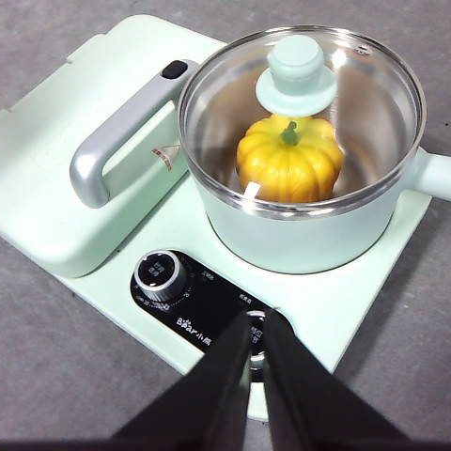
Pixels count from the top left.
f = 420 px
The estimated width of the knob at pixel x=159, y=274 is 1.5 in.
